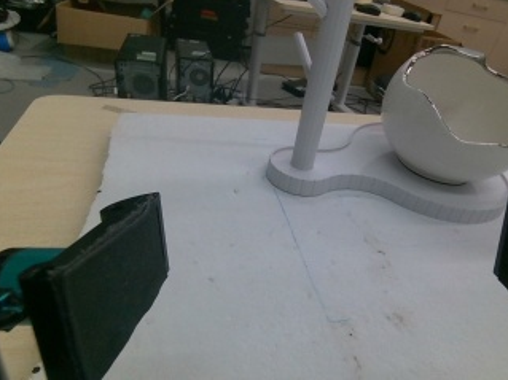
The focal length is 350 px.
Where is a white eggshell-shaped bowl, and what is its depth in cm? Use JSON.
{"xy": [461, 121], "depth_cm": 37.1}
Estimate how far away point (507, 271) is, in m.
0.089
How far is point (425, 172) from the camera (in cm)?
31.4
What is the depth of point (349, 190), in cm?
31.2
